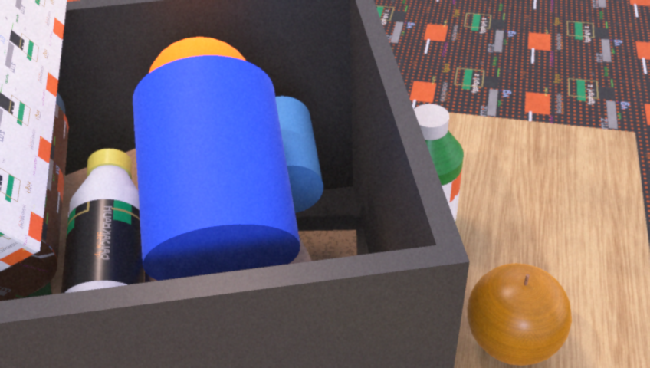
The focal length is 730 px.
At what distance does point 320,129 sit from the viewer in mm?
653

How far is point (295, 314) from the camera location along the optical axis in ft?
1.18

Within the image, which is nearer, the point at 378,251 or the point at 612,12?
the point at 378,251

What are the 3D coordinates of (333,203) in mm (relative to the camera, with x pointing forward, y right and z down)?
(690, 8, 19)

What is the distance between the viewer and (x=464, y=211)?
68.0 cm

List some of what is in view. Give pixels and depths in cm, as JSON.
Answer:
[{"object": "mug", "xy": [211, 170], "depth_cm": 38.6}]

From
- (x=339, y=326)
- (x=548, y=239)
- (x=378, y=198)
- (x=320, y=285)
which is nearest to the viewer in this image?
(x=320, y=285)

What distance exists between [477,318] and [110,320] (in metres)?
0.29

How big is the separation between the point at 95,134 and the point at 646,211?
1.58 m

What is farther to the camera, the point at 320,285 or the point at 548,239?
the point at 548,239

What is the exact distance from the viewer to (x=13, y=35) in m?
0.42

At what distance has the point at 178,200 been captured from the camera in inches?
15.02

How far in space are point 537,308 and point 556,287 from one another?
0.03 meters

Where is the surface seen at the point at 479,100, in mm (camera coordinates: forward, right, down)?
(2195, 466, -251)

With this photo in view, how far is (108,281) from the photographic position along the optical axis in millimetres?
421

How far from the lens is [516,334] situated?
516 millimetres

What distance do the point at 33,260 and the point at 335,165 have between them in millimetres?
308

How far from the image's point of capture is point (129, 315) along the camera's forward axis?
1.129 feet
